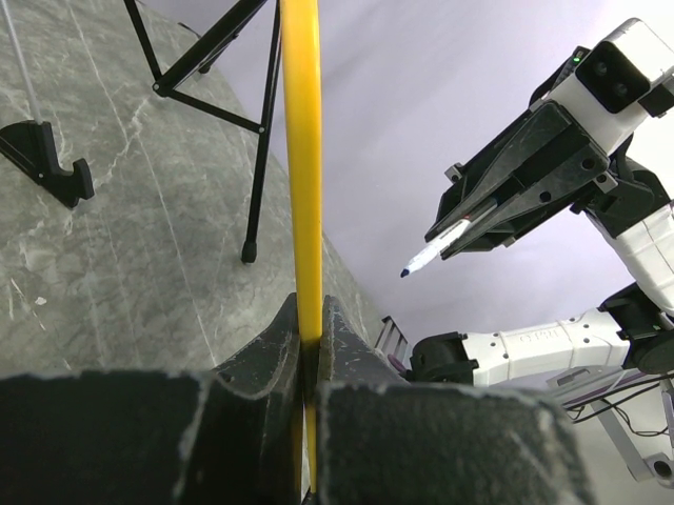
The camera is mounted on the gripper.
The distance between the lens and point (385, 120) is 0.791 metres.
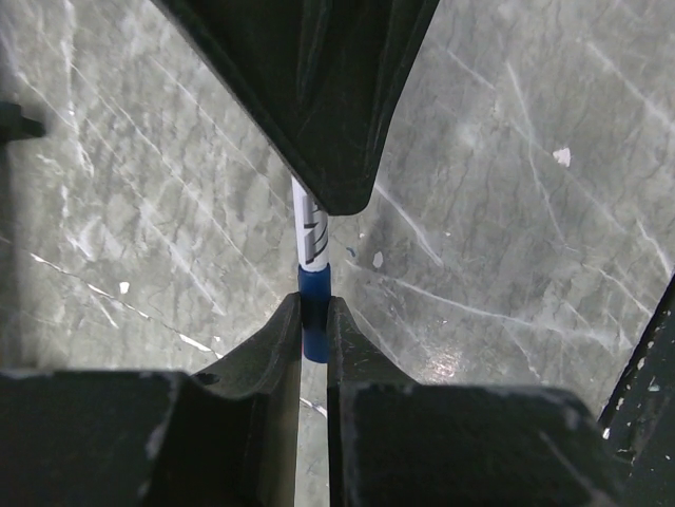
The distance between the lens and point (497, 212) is 0.209 metres.
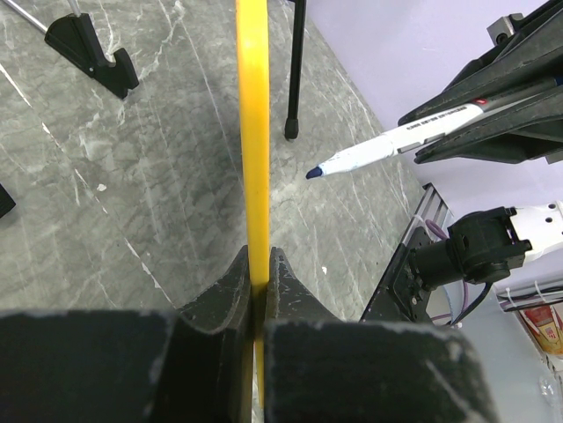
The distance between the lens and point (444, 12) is 0.615 metres.
